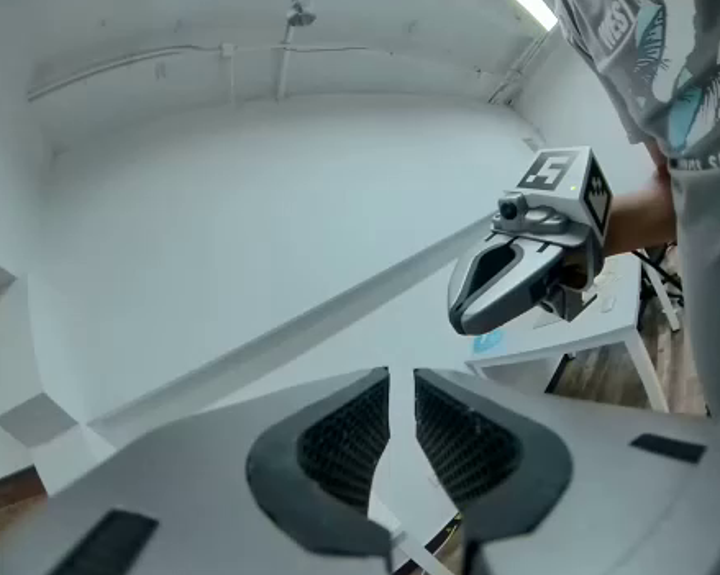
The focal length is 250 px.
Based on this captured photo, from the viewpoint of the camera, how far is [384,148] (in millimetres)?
1596

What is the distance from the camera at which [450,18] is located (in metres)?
1.288

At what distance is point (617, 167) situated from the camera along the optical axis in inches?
76.80

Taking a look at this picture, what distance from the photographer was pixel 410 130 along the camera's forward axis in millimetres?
1788

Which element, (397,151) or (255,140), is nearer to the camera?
(255,140)

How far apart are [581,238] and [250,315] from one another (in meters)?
1.081

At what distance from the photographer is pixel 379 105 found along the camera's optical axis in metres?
1.770

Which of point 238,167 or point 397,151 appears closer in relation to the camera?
point 238,167

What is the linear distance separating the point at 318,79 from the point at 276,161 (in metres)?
0.936

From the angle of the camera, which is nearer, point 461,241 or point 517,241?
point 517,241

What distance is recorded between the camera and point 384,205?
4.647ft

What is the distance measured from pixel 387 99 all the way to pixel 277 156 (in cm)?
133.0

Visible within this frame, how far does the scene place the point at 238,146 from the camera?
4.027ft

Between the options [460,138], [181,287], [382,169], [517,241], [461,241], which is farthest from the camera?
[460,138]

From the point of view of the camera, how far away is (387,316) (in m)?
1.386

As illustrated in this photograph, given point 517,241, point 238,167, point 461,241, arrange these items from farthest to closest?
point 461,241
point 238,167
point 517,241

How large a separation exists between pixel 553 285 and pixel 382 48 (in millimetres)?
2314

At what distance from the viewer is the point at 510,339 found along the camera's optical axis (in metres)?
1.102

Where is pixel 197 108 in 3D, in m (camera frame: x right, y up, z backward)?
(-1.087, 1.067, -1.216)

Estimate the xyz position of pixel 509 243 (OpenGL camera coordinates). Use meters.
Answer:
(0.139, 0.038, -0.202)

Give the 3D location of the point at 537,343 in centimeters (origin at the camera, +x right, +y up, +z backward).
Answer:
(74.5, -26.9, -90.6)

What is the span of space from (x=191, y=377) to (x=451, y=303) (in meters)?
1.214

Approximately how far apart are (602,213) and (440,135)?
225.2 centimetres
